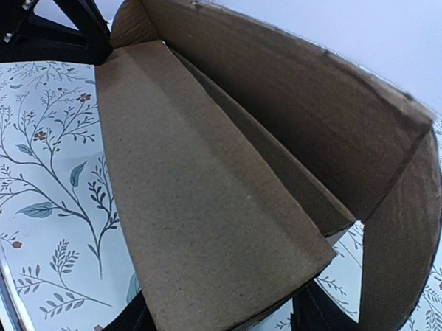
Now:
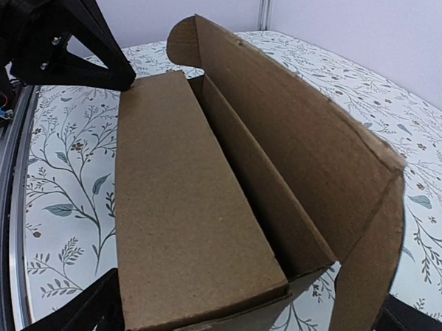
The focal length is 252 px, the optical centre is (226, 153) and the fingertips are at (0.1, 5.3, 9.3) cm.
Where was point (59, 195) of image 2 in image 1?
[32, 194]
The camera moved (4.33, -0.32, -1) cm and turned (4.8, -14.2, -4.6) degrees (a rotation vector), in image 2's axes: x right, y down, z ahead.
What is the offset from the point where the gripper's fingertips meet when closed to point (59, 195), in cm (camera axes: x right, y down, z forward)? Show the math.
Same point in image 1: (32, 194)
Lens distortion: too large to triangulate
Depth by eye ~ 20.1 cm
Right of the camera ~ -15.9 cm
Down from the camera ~ 4.0 cm
Offset = (right, down, depth) - fingertips = (-15.9, 4.0, 20.1) - (0.1, 5.3, 9.3) = (-16.0, -1.3, 10.8) cm
Between the fingers? no
